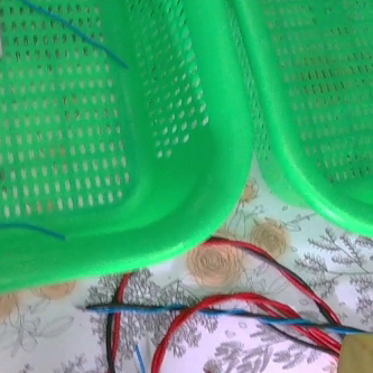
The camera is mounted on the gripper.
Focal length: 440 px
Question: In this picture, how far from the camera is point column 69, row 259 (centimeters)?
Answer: About 18 cm from the camera.

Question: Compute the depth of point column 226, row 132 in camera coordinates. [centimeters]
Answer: It's 22 cm away.

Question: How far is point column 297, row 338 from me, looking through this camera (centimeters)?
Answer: Close to 29 cm.

